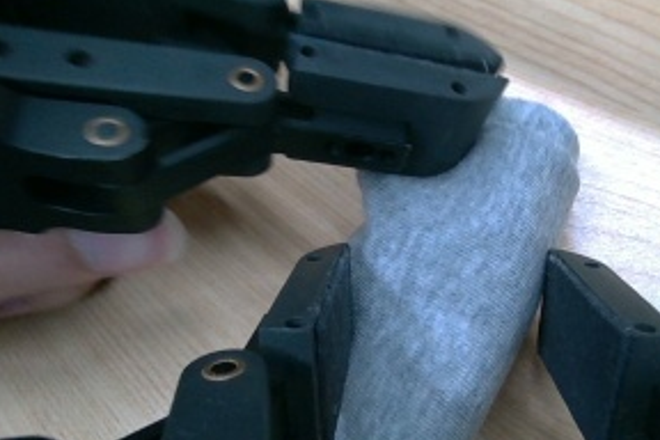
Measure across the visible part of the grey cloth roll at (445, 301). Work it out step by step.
Actual span ≈ 3.4 cm
Endpoints: (352, 271), (528, 329)
Span in the image = sqrt((528 - 352)^2 + (329 - 271)^2) = 185 px
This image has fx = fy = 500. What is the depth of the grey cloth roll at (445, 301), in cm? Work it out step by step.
Depth = focal length * actual span / span in the image = 500 * 3.4 / 185 = 9.2 cm
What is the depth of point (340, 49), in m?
0.085
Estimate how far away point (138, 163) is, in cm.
7.0
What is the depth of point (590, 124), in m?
0.132
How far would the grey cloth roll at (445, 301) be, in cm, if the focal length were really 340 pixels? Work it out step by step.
Depth = focal length * actual span / span in the image = 340 * 3.4 / 185 = 6.2 cm
